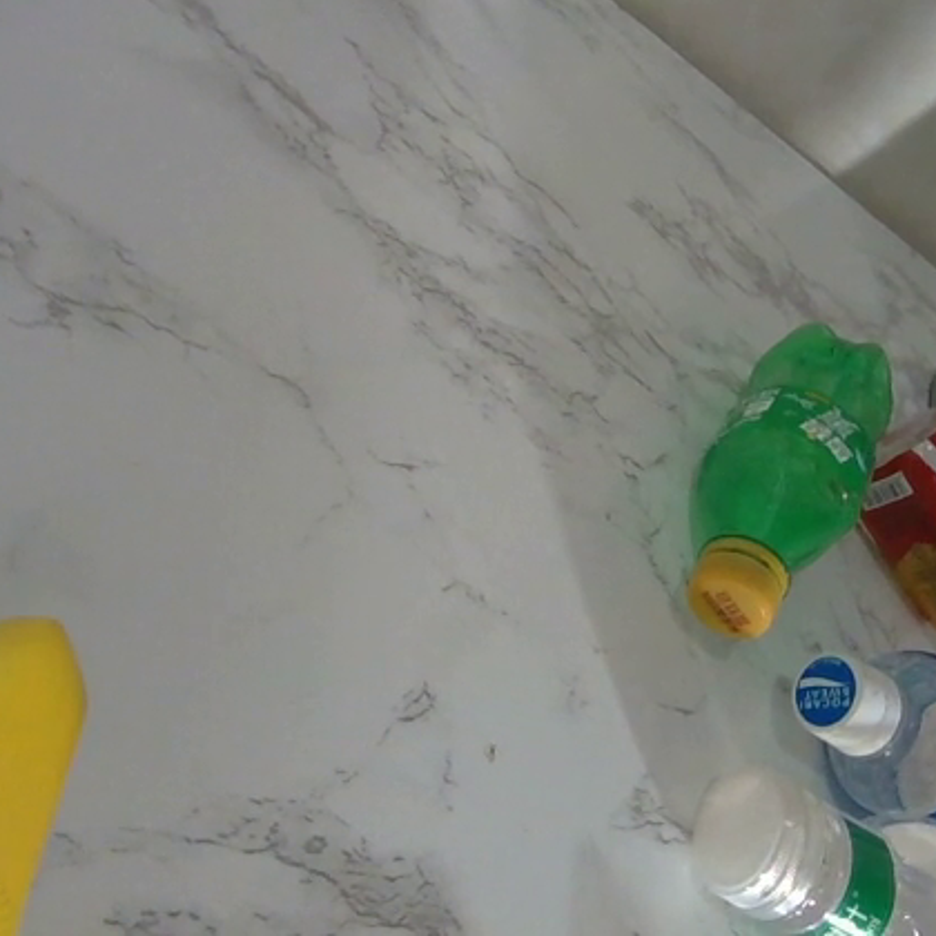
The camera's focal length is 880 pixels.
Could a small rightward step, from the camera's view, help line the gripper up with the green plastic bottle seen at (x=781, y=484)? Yes.
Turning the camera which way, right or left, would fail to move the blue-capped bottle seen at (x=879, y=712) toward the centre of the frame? Left.
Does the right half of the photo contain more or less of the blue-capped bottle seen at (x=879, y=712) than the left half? More.
